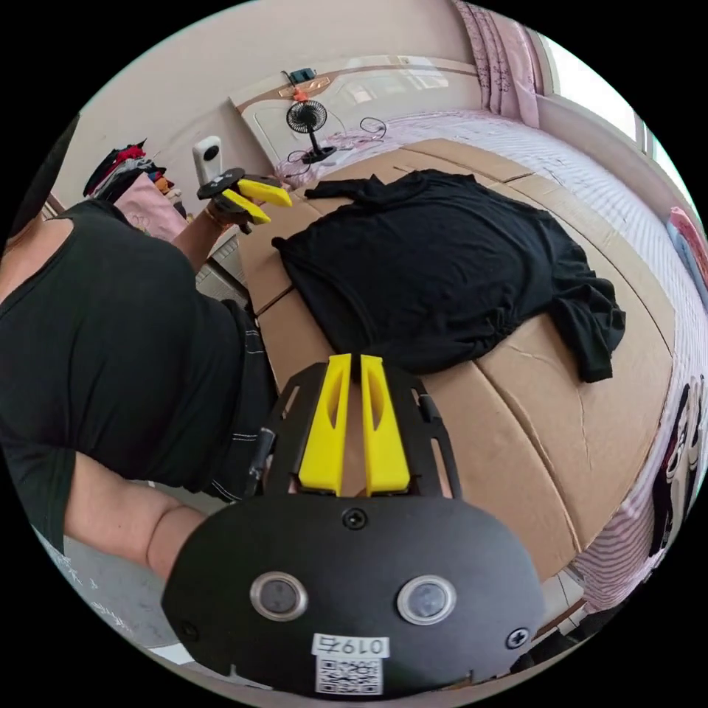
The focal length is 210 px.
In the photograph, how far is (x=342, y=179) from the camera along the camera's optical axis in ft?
1.67

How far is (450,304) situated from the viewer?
25.7 cm

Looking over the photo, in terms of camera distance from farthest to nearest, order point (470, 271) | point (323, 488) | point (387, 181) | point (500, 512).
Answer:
point (387, 181) → point (470, 271) → point (500, 512) → point (323, 488)

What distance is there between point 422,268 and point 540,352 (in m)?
0.21

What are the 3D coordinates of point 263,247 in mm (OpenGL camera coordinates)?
(-243, 290, -465)

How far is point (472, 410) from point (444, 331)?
0.10m

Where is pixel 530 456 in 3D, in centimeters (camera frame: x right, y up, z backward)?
(19.9, -11.2, -17.1)

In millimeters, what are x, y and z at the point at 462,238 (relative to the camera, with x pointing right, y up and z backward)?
(181, 206, -294)

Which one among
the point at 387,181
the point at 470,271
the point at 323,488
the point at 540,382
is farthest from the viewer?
the point at 387,181

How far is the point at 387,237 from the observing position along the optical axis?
0.33 meters

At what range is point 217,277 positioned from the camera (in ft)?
2.91

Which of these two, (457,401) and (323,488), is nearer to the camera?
(323,488)

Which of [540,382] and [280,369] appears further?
[280,369]

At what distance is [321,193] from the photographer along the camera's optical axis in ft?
1.54

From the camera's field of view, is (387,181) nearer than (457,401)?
No

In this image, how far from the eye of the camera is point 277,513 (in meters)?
0.04

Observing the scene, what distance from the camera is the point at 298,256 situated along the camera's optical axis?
1.251 feet

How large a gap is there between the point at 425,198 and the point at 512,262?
24.4cm

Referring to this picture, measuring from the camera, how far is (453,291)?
0.861ft

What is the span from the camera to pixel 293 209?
0.50m

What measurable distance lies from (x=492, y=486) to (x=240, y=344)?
41.2cm

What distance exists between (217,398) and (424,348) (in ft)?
0.95

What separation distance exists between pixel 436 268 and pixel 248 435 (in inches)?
14.92
